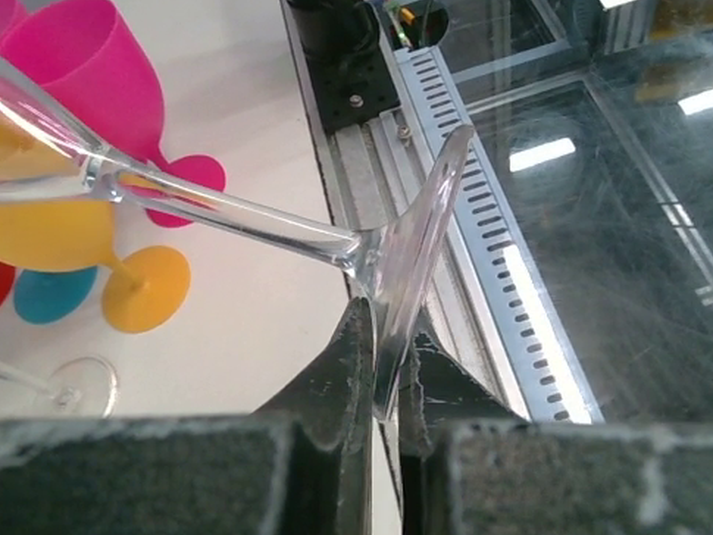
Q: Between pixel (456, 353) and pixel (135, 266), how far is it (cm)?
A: 26.8 cm.
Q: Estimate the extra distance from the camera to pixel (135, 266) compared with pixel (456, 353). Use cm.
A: 10.0 cm.
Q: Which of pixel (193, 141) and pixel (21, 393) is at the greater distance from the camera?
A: Pixel (193, 141).
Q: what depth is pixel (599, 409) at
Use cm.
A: 33.4 cm.
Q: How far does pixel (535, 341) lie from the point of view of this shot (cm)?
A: 36.2 cm.
